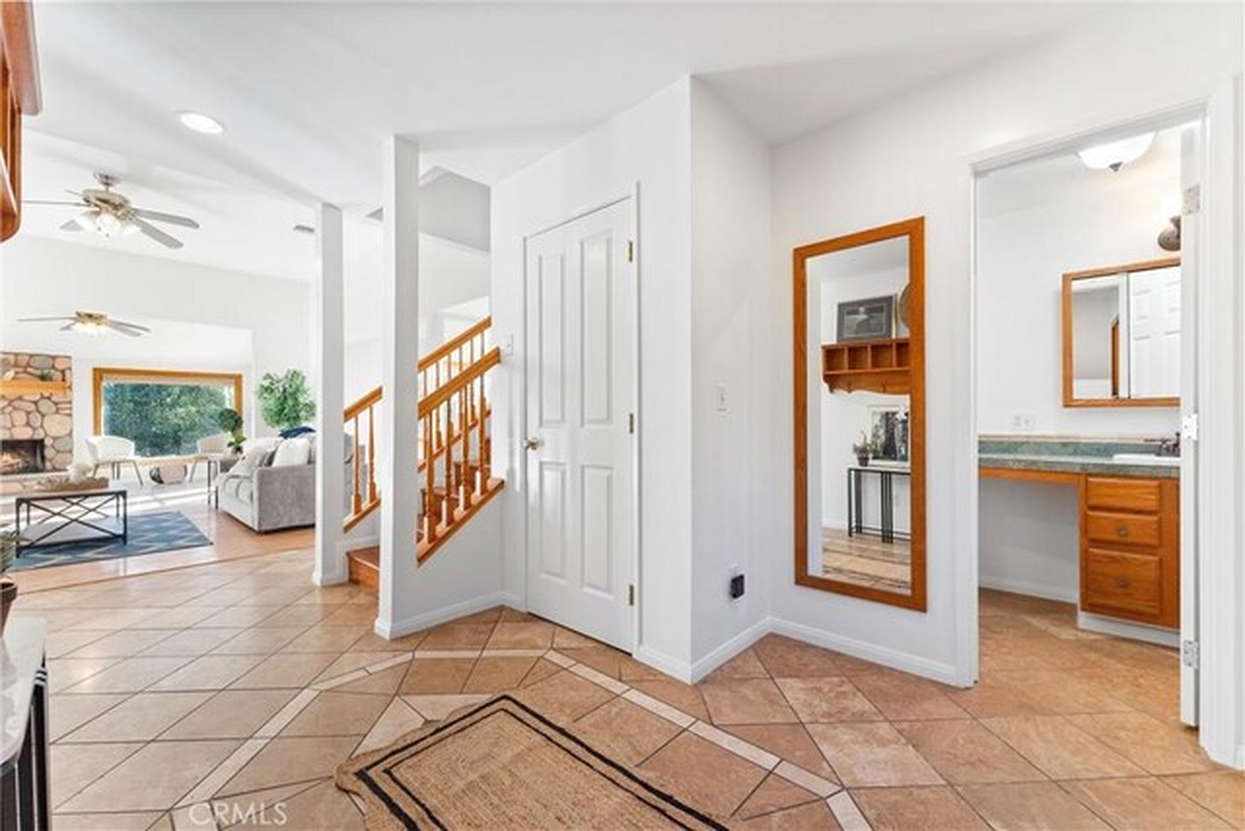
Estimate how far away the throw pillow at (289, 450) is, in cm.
492.2
